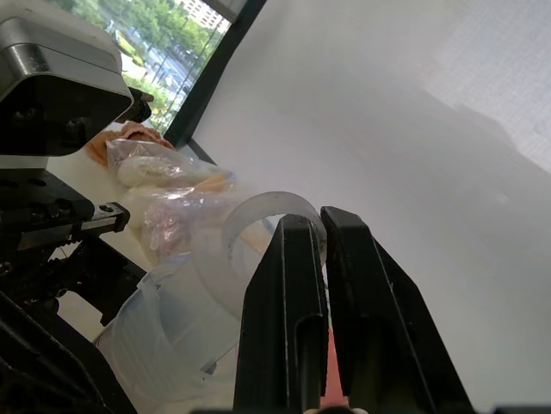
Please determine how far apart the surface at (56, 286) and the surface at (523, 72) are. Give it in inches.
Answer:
26.0
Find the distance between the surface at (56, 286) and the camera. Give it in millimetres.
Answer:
144
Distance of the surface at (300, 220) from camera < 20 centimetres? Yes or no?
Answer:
yes
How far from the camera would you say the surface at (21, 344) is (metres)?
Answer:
0.077
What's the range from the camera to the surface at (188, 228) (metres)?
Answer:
0.448
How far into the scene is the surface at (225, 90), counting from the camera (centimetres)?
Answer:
85.2
